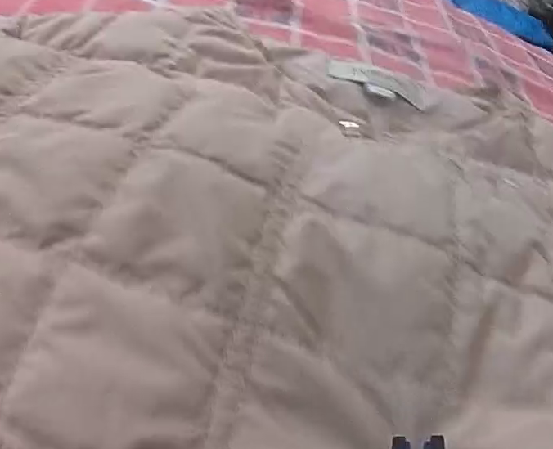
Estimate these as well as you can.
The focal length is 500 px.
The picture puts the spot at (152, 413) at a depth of 5 in.
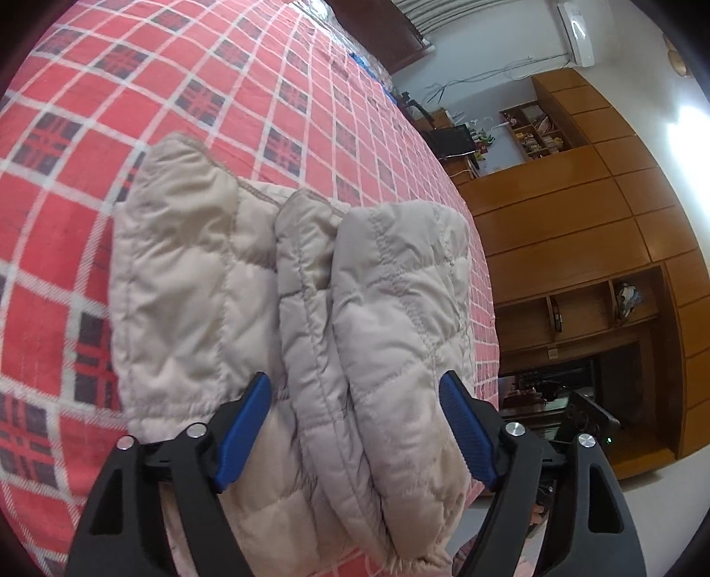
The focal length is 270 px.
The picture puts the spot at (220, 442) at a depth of 3 in.
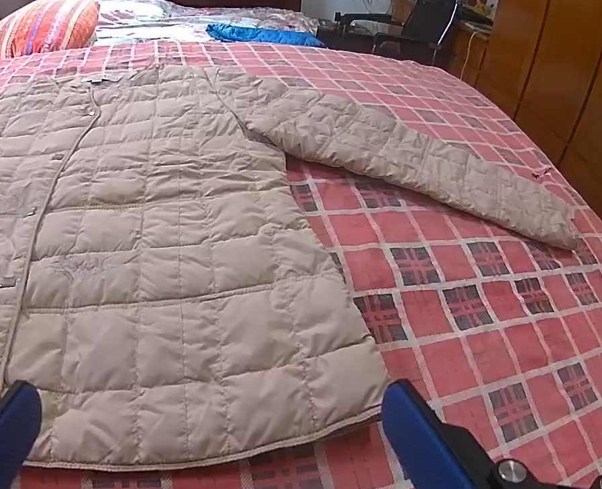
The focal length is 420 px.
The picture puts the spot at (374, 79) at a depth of 26 in.
